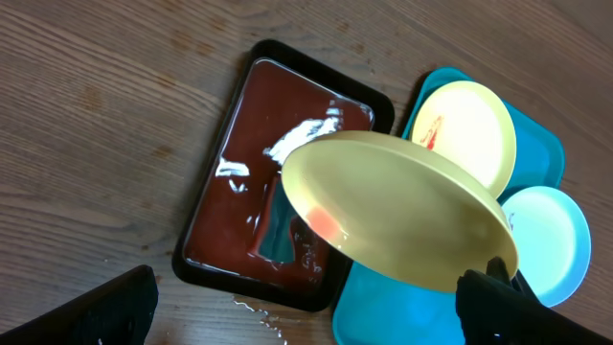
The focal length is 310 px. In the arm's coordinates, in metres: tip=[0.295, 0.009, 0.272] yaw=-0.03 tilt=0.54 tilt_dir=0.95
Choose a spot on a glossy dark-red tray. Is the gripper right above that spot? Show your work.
Glossy dark-red tray: at (248, 182)
Where the gripper would land: (229, 198)
Offset right in the image ≈ 0.021 m
Offset up in the image ≈ 0.019 m
Image right, in the arm's axes = (cos(yaw), sin(yaw)) = (cos(-0.03), sin(-0.03)) = (1.000, -0.030)
Image up, in the arm's axes = (-sin(yaw), cos(yaw)) = (0.030, 1.000)
Move = offset right · image right + offset up · image up = 0.021 · (1.000, -0.030) + 0.019 · (0.030, 1.000) = (0.022, 0.018) m
Goal = tip + move = (0.295, 0.009) + (0.022, 0.018) = (0.317, 0.027) m
Distance to move = √(0.022² + 0.018²) = 0.028 m
Lined up (within 0.02 m)? 0.028 ≥ 0.02, so no
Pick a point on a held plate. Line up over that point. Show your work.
Held plate: at (402, 220)
Where the gripper would land: (229, 198)
Offset right in the image ≈ 0.130 m
Offset up in the image ≈ -0.008 m
Image right, in the arm's axes = (cos(yaw), sin(yaw)) = (cos(-0.03), sin(-0.03)) = (1.000, -0.030)
Image up, in the arm's axes = (-sin(yaw), cos(yaw)) = (0.030, 1.000)
Move = offset right · image right + offset up · image up = 0.130 · (1.000, -0.030) + (-0.008) · (0.030, 1.000) = (0.130, -0.012) m
Goal = tip + move = (0.295, 0.009) + (0.130, -0.012) = (0.425, -0.003) m
Distance to move = √(0.130² + (-0.012)²) = 0.131 m
Lined up already (within 0.02 m)? 0.131 ≥ 0.02, so no
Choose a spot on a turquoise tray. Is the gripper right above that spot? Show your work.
Turquoise tray: at (393, 316)
Where the gripper would land: (229, 198)
Offset right in the image ≈ 0.222 m
Offset up in the image ≈ -0.168 m
Image right, in the arm's axes = (cos(yaw), sin(yaw)) = (cos(-0.03), sin(-0.03)) = (1.000, -0.030)
Image up, in the arm's axes = (-sin(yaw), cos(yaw)) = (0.030, 1.000)
Move = offset right · image right + offset up · image up = 0.222 · (1.000, -0.030) + (-0.168) · (0.030, 1.000) = (0.217, -0.175) m
Goal = tip + move = (0.295, 0.009) + (0.217, -0.175) = (0.512, -0.166) m
Distance to move = √(0.217² + (-0.175)²) = 0.279 m
Lined up (within 0.02 m)? 0.279 ≥ 0.02, so no
